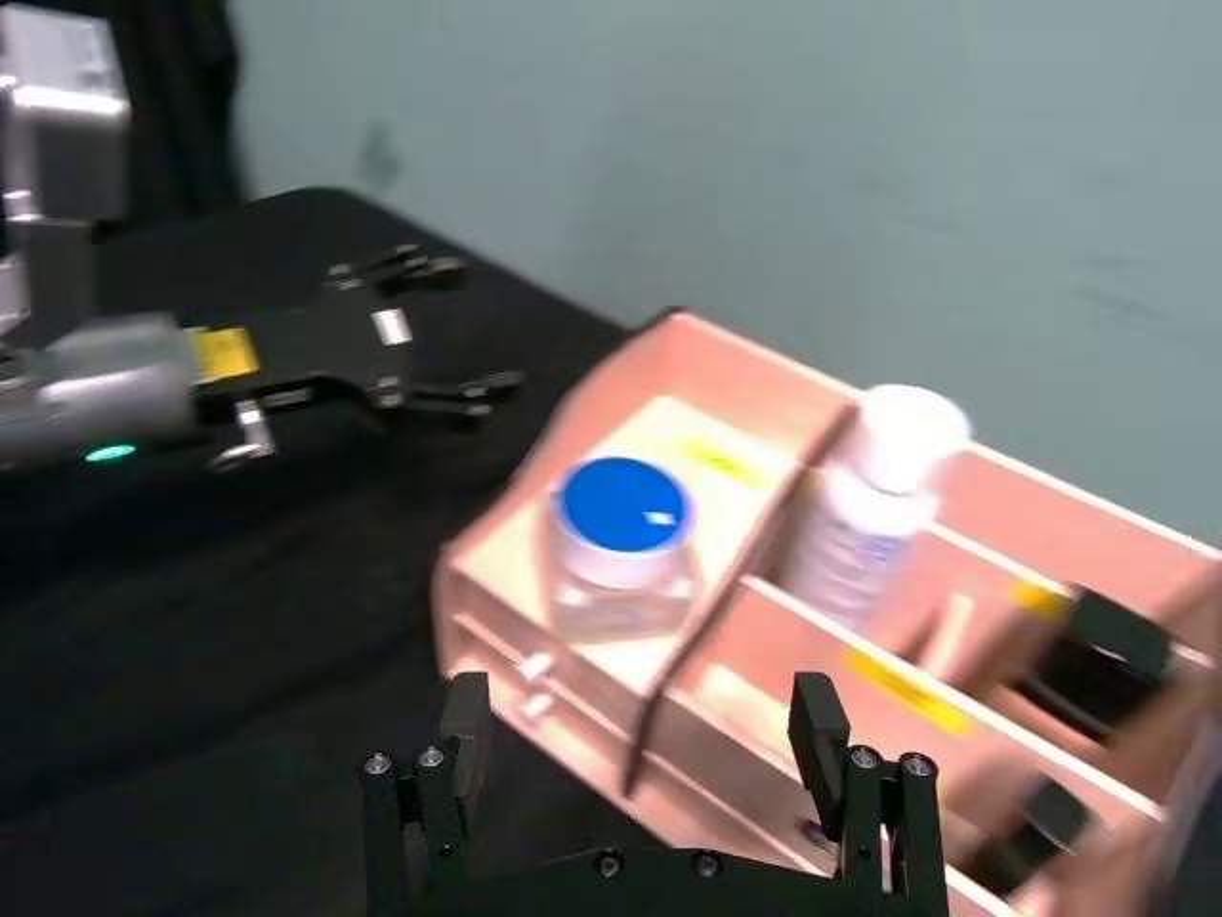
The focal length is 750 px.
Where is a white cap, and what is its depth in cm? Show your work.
Location: (905, 432)
Opposite edges: (864, 476), (938, 394)
Apparent size = sqrt((938 - 864)^2 + (476 - 394)^2) = 110 px
Real size ≈ 4.0 cm
Depth = focal length * real size / apparent size = 750 * 4.0 / 110 = 27.3 cm
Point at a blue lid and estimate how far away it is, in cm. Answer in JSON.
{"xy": [623, 526], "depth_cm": 28.0}
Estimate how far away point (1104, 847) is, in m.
0.268
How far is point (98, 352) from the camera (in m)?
0.296
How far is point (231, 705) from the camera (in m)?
0.358
